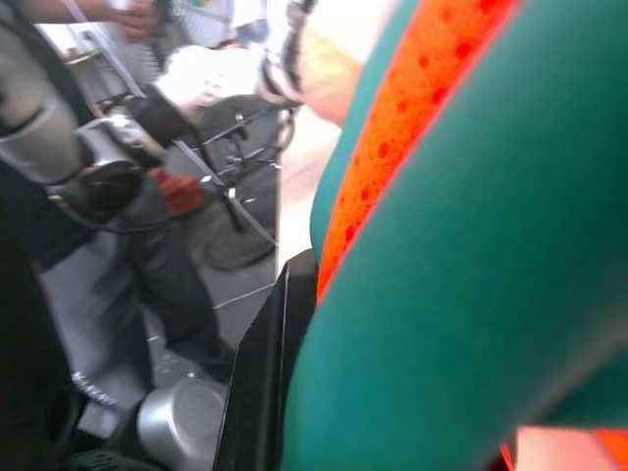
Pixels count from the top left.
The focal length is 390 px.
Input: is pixel column 186, row 52 closer than 0.5 metres to the camera
Output: yep
Input: Does pixel column 121, row 262 or pixel column 297, row 293 sit farther from the camera?
Output: pixel column 121, row 262
Input: So how far away from us is pixel column 204, row 95 in this picture in m? A rough figure will do.
Output: 0.36 metres
Input: Which of pixel column 573, row 348 and pixel column 197, row 114 is at the front, depth-wise?
Output: pixel column 573, row 348
Input: depth of pixel column 397, row 303
I need it in m. A rough figure will do.
Output: 0.05 metres
Input: How far off is pixel column 573, row 348 from pixel column 186, row 52 in m? A rough figure will do.
Output: 0.39 metres
